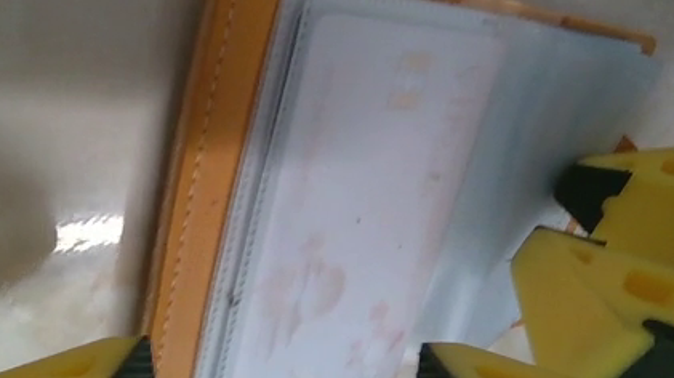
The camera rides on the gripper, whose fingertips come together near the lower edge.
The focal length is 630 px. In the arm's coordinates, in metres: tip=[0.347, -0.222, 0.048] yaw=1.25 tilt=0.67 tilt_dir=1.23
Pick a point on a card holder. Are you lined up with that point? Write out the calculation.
Card holder: pixel (199, 215)
Where the gripper would land if lowered vertically: (198, 283)
Error right in the image ≈ 0.002 m
Error up in the image ≈ 0.014 m
Image right, in the arm's axes = (cos(yaw), sin(yaw)) = (cos(1.25), sin(1.25)) = (0.315, 0.949)
Image up, in the arm's axes = (-sin(yaw), cos(yaw)) = (-0.949, 0.315)
Move = error right × image right + error up × image up = 0.002 × (0.315, 0.949) + 0.014 × (-0.949, 0.315) = (-0.013, 0.006) m
Goal = tip + move = (0.347, -0.222) + (-0.013, 0.006) = (0.334, -0.216) m
Length of the move = √((-0.013)² + 0.006²) = 0.014 m
Lined up (within 0.02 m)? 0.014 < 0.02, so yes
